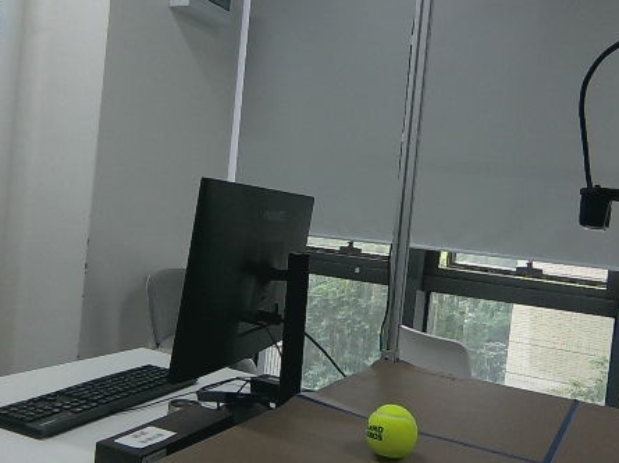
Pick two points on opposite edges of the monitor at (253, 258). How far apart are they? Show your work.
Physical span ≈ 31.1 cm
Opposite edges: (237, 361), (264, 189)
Apparent span = sqrt((264 - 237)^2 + (361 - 189)^2) = 174 px
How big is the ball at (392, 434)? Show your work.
Physical span ≈ 6.7 cm
Opposite edges: (392, 405), (392, 458)
Apparent span = 458 - 405 = 53 px
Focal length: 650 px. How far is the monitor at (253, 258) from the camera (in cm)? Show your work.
Depth = focal length * physical span / apparent span = 650 * 31.1 / 174 = 116.2 cm
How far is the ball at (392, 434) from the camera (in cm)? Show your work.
Depth = focal length * physical span / apparent span = 650 * 6.7 / 53 = 82.2 cm
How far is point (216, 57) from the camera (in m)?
2.792
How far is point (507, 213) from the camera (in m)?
2.478
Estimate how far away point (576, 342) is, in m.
2.614
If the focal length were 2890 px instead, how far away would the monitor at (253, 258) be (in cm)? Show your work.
Depth = focal length * physical span / apparent span = 2890 * 31.1 / 174 = 516.5 cm
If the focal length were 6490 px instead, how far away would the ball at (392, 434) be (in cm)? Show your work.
Depth = focal length * physical span / apparent span = 6490 * 6.7 / 53 = 820.4 cm
